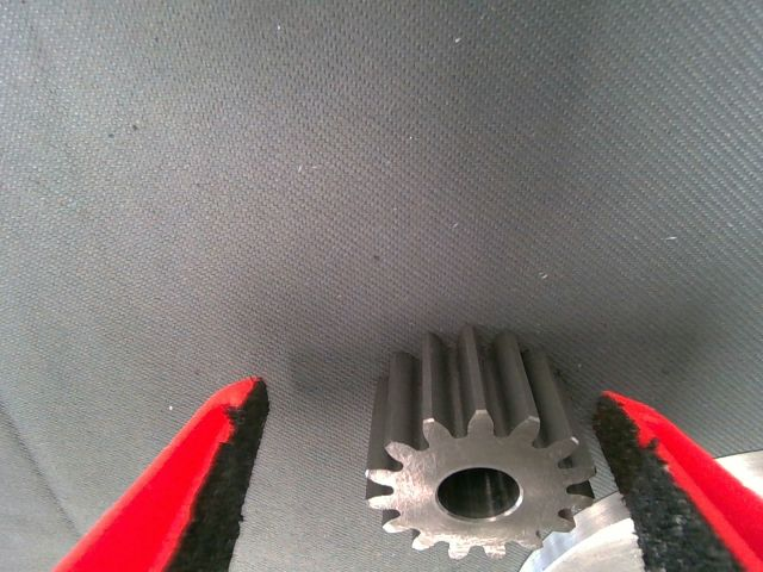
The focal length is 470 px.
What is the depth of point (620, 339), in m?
0.094
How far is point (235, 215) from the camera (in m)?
0.085
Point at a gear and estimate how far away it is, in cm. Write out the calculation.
Location: (481, 464)
Edges: (372, 432), (589, 457)
Apparent size = √((589 − 372)² + (457 − 432)²) = 218 px
Physical size ≈ 3.8 cm
Depth = focal length × physical size / apparent size = 470 × 3.8 / 218 = 8.2 cm
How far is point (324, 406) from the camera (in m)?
0.108
